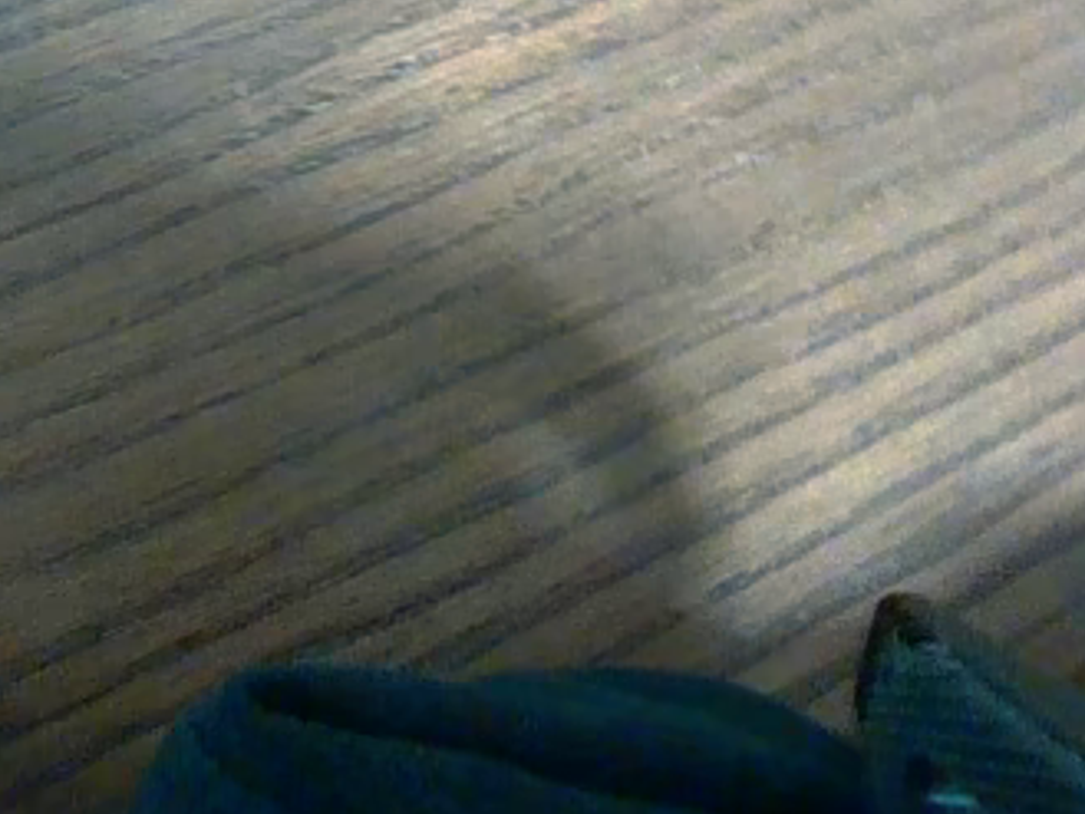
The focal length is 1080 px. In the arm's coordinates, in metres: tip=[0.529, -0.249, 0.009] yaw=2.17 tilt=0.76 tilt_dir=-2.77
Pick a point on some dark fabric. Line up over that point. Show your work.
Dark fabric: at (338, 766)
Spot straight below the gripper: (359, 645)
Gap right in the picture ≈ -0.002 m
Gap up in the picture ≈ -0.011 m
Picture right, in the arm's axes = (cos(yaw), sin(yaw)) = (cos(2.17), sin(2.17)) = (-0.564, 0.826)
Picture up, in the arm's axes = (-sin(yaw), cos(yaw)) = (-0.826, -0.564)
Move = gap right × picture right + gap up × picture up = -0.002 × (-0.564, 0.826) + (-0.011) × (-0.826, -0.564) = (0.010, 0.005) m
Goal = tip + move = (0.529, -0.249) + (0.010, 0.005) = (0.539, -0.244) m
Length of the move = √(0.010² + 0.005²) = 0.011 m
Already lined up (within 0.02 m)? 0.011 < 0.02, so yes
